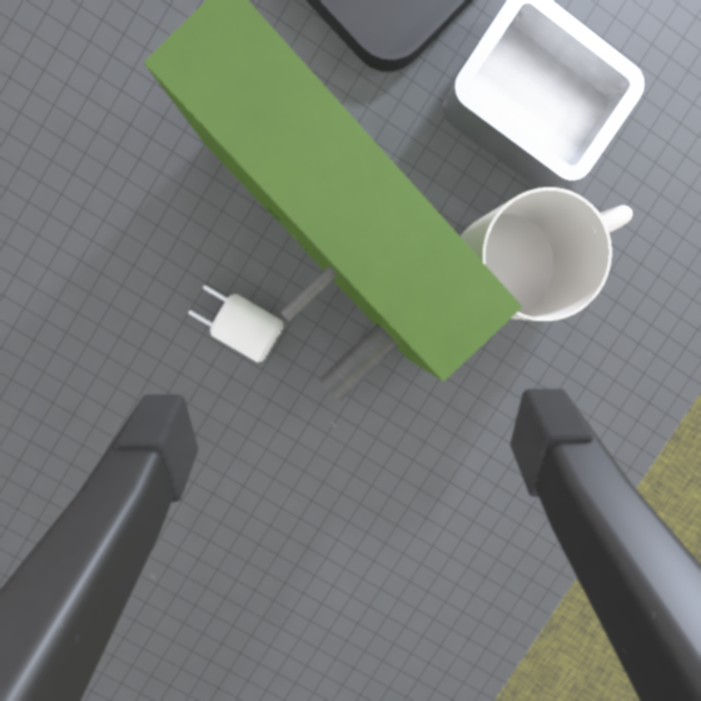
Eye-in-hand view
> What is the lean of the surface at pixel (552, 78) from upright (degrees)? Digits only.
90
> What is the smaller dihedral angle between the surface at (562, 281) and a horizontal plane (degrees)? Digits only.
90
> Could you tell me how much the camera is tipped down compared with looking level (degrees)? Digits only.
84
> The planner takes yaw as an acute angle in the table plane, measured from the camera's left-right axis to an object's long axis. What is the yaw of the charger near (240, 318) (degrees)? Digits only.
31
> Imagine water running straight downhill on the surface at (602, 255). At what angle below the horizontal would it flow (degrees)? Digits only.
89
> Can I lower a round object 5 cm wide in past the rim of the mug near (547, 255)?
Yes
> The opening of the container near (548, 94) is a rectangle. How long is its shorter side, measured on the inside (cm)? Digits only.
6
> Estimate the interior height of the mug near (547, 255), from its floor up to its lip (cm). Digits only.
6
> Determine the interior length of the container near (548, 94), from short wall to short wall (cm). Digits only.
8
